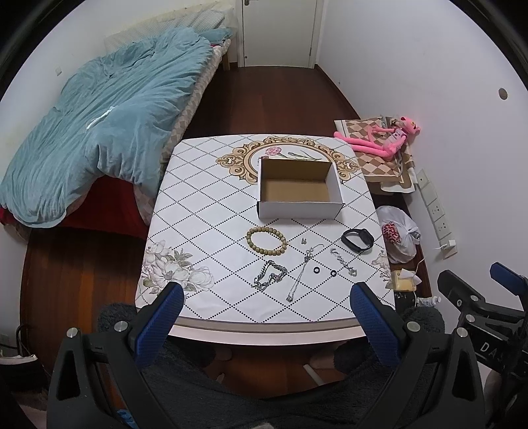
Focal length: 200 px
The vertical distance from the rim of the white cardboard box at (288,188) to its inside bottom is 6.6 cm.
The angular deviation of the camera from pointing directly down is 30°.
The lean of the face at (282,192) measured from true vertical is 89°.
